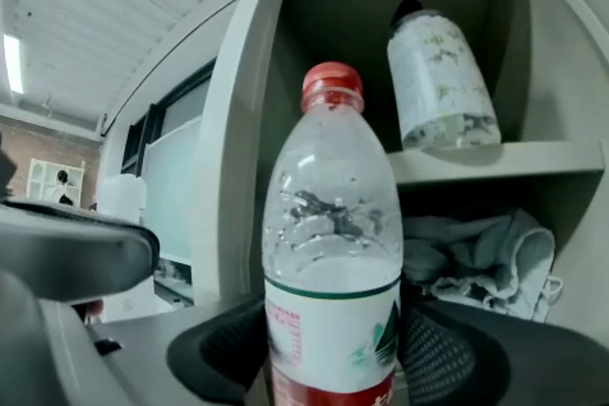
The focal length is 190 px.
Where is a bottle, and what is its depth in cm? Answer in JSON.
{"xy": [333, 226], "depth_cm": 6.1}
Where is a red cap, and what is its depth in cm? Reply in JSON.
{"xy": [327, 74], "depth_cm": 8.4}
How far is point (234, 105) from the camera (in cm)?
10.7
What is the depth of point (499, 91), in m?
0.209
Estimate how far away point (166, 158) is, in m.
1.492
